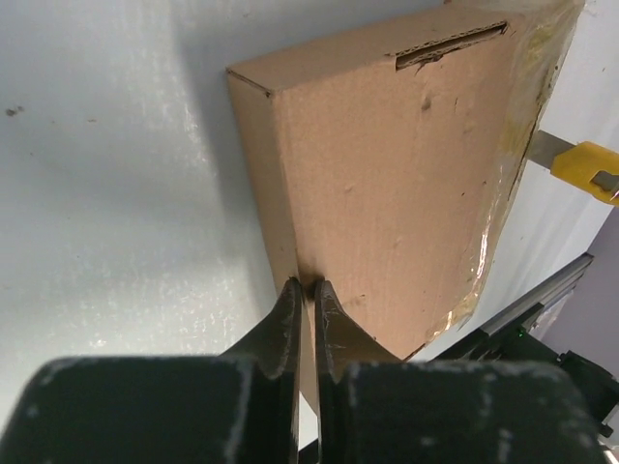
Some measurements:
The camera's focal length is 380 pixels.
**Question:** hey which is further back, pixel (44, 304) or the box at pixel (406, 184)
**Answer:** box at pixel (406, 184)

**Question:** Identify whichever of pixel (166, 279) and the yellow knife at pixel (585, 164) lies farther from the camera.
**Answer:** yellow knife at pixel (585, 164)

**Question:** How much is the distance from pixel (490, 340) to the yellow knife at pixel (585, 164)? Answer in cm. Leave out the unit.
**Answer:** 37.9

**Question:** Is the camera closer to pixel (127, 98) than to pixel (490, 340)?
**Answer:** Yep.

